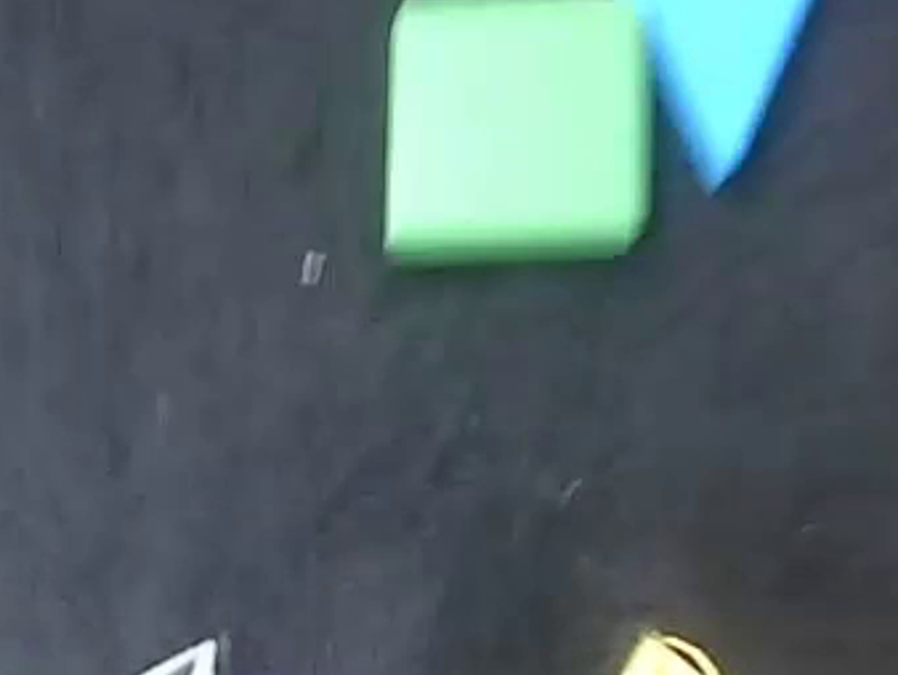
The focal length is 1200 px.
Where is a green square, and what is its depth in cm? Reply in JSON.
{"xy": [519, 104], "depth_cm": 18.1}
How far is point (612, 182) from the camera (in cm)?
17.7
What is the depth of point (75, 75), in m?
0.206
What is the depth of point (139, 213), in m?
0.201
